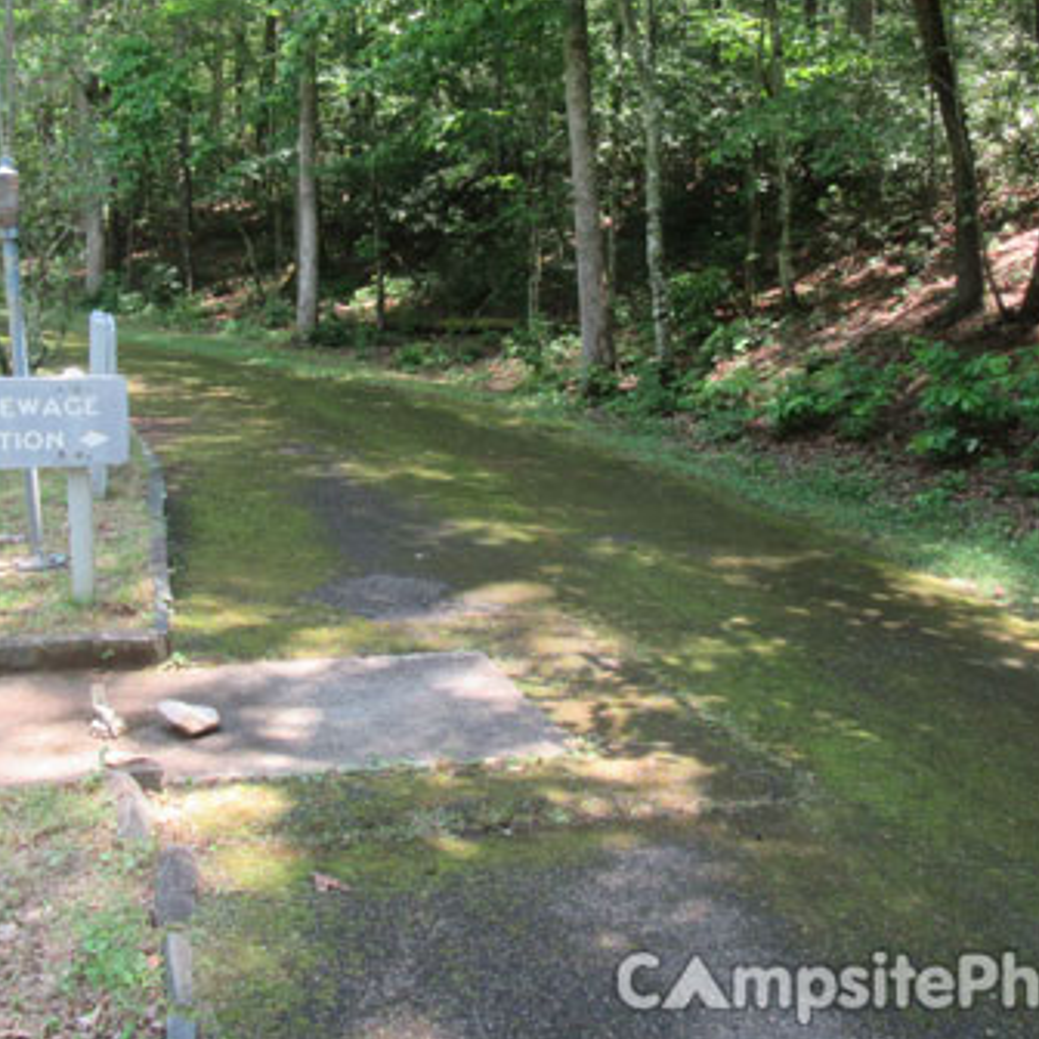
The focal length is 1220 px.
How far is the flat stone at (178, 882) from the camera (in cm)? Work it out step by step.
Edges: (176, 847), (176, 925)
Real size ~ 21.6 cm
Size in pixels = 925 - 847 = 78 px
Depth = focal length * real size / size in pixels = 1220 * 21.6 / 78 = 337.8 cm
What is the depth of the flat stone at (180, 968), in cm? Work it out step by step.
Edges: (175, 930), (180, 1005)
Real size ~ 18.5 cm
Size in pixels = sqrt((180 - 175)**2 + (1005 - 930)**2) = 75 px
Depth = focal length * real size / size in pixels = 1220 * 18.5 / 75 = 300.9 cm
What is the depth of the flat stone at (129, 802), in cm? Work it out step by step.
Edges: (121, 771), (140, 841)
Real size ~ 22.9 cm
Size in pixels = sqrt((140 - 121)**2 + (841 - 771)**2) = 73 px
Depth = focal length * real size / size in pixels = 1220 * 22.9 / 73 = 382.7 cm
